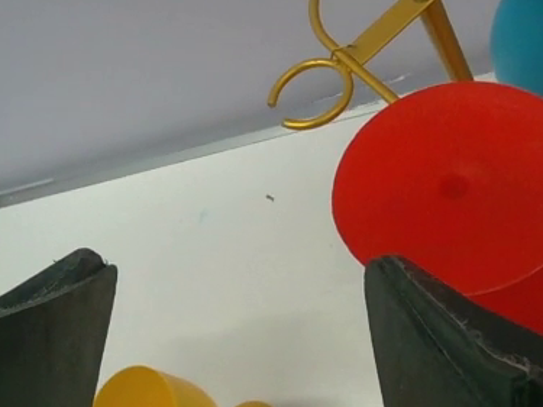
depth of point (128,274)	71.5cm
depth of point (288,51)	59.9cm
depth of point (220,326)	62.7cm
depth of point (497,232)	17.5cm
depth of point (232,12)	55.1cm
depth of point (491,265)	17.0cm
